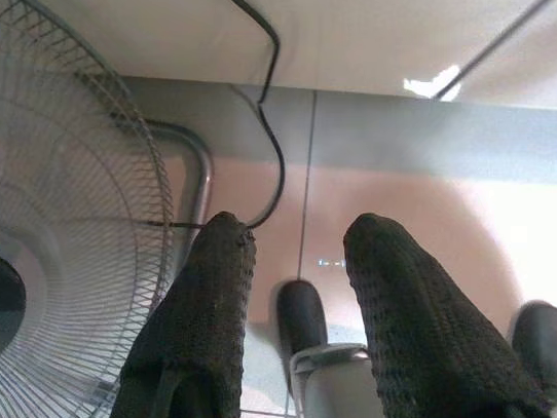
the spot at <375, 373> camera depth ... 3.1in
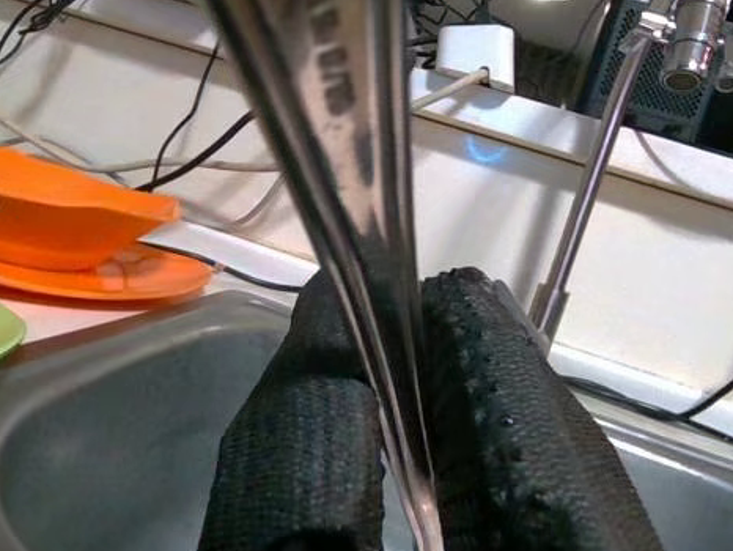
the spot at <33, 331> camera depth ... 13.5in
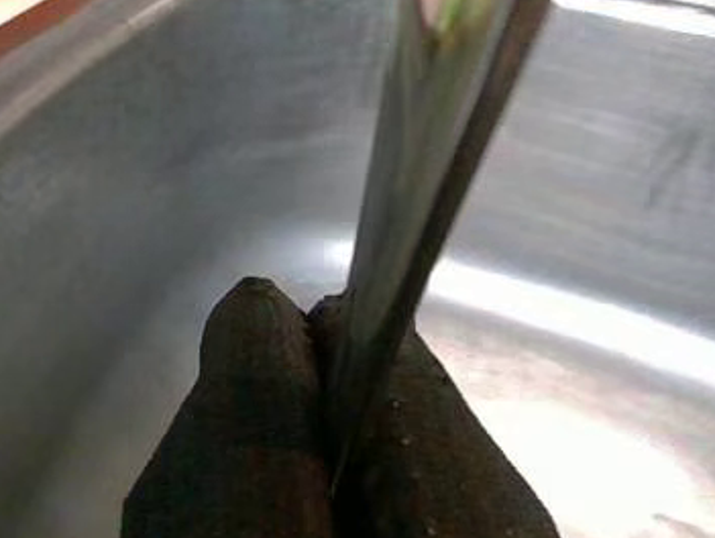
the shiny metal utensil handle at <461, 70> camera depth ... 2.7in
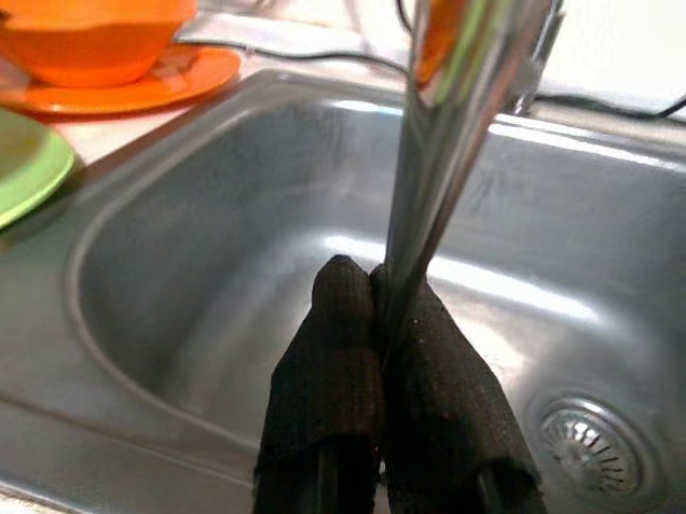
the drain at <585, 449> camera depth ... 15.0in
